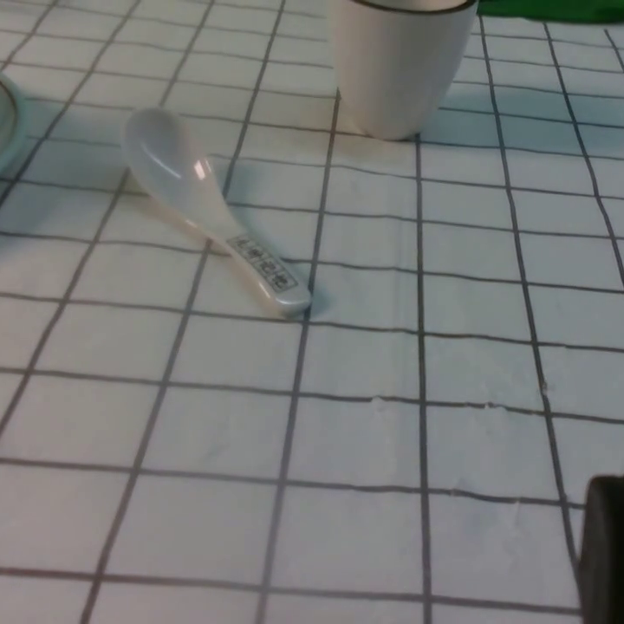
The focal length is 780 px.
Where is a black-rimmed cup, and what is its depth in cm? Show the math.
Pixel: (399, 37)
Edge pixels: (335, 70), (457, 70)
Apparent span = 457 - 335 = 122 px
True span ≈ 6.5 cm
Distance from the camera = focal length × true span / apparent span = 780 × 6.5 / 122 = 41.6 cm
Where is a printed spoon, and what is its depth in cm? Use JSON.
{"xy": [167, 161], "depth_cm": 37.7}
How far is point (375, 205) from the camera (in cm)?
39.9
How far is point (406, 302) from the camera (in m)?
0.347
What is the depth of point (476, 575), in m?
0.251
